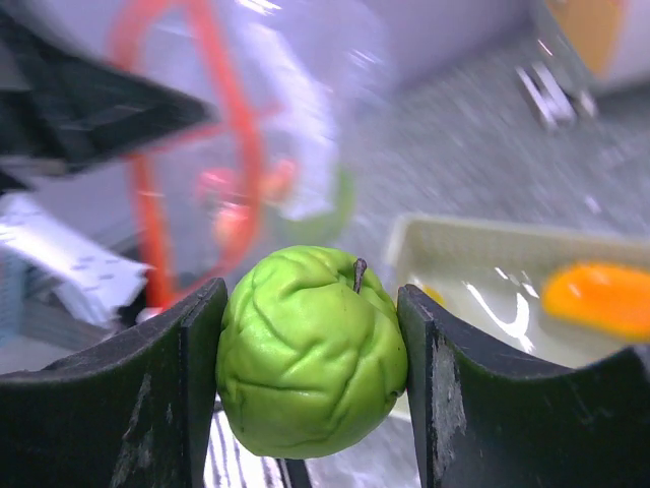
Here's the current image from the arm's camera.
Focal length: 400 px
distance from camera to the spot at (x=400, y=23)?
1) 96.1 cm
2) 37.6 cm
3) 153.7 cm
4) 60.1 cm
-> 4)
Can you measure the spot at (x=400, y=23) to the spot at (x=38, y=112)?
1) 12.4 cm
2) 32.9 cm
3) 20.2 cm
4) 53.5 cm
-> 4)
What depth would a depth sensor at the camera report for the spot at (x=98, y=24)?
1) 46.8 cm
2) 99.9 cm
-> 1)
